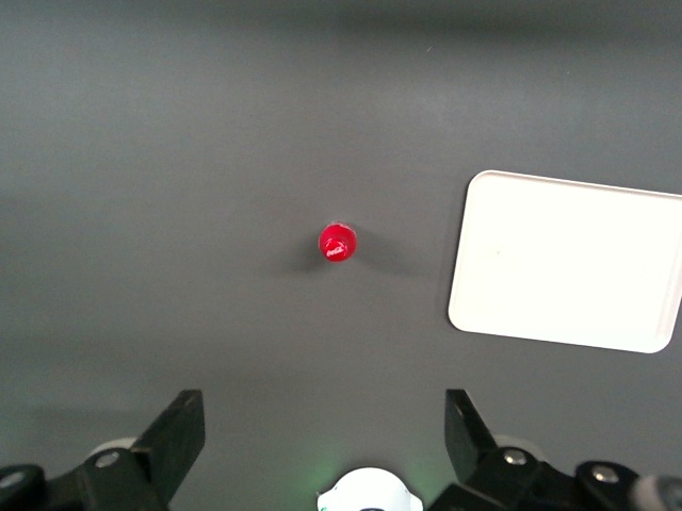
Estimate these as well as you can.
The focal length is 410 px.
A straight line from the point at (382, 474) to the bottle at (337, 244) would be 46 centimetres long.
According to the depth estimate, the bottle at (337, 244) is 49 centimetres from the camera.
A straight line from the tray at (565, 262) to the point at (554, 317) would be 9 centimetres long.
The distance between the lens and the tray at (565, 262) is 66 centimetres.
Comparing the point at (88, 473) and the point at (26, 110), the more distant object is the point at (26, 110).
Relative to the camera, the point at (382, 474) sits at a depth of 72 centimetres.
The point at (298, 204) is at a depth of 65 centimetres.
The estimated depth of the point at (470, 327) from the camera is 68 centimetres.
